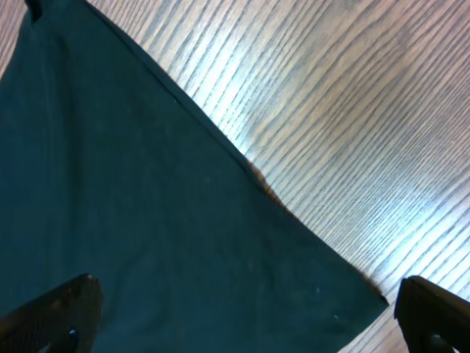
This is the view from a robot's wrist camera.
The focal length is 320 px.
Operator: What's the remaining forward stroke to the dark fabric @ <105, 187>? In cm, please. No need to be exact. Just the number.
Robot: 20
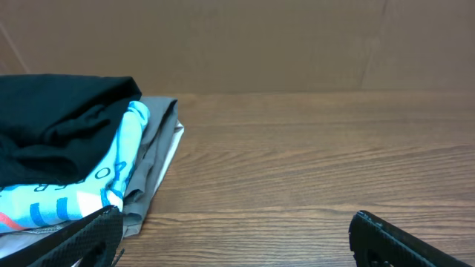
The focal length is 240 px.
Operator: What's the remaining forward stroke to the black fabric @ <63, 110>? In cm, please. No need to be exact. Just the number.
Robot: 18
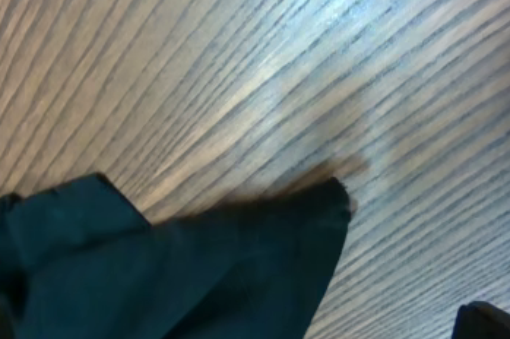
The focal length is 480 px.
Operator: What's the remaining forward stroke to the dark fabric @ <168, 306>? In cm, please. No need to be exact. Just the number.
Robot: 11
